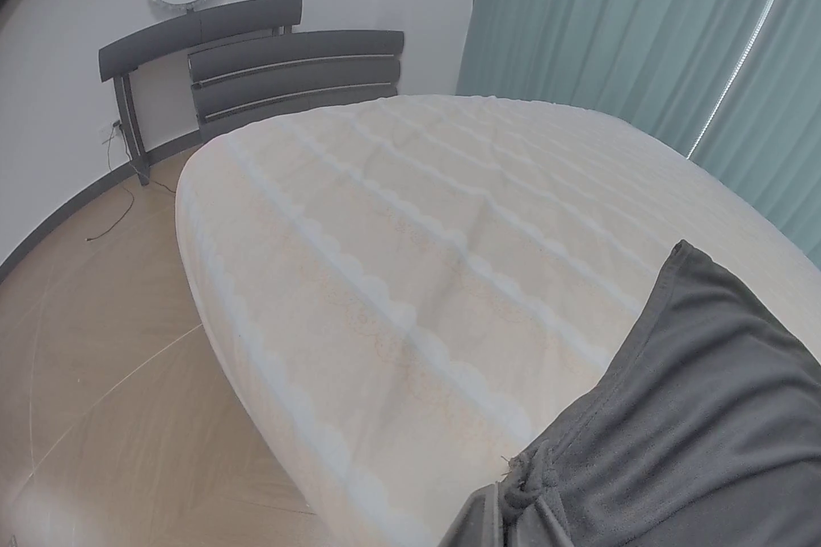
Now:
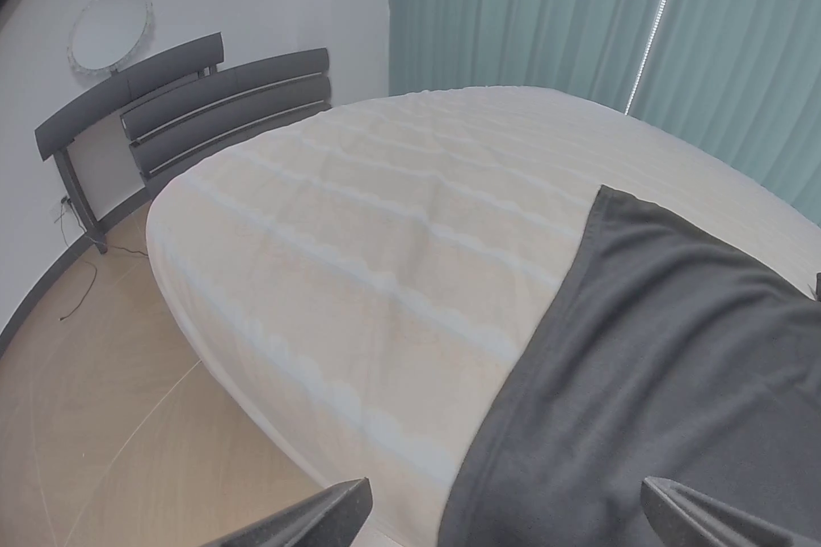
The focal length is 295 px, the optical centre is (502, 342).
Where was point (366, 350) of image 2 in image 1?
[366, 396]
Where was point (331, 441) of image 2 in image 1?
[312, 484]
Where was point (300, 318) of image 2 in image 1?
[304, 339]
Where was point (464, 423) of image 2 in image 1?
[457, 507]
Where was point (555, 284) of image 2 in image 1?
[588, 354]
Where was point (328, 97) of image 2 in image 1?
[396, 81]
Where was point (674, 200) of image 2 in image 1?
[725, 268]
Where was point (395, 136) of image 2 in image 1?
[451, 140]
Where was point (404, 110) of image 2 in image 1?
[467, 113]
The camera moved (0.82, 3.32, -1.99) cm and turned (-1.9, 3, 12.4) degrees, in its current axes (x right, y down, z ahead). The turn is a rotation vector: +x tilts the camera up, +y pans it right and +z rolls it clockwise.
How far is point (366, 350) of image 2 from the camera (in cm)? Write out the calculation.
Match in image 1: (366, 396)
Lens distortion: too large to triangulate
Estimated depth ~ 15.6 cm
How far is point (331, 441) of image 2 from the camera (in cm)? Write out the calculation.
Match in image 1: (312, 484)
Lens distortion: too large to triangulate
Estimated depth ~ 14.0 cm
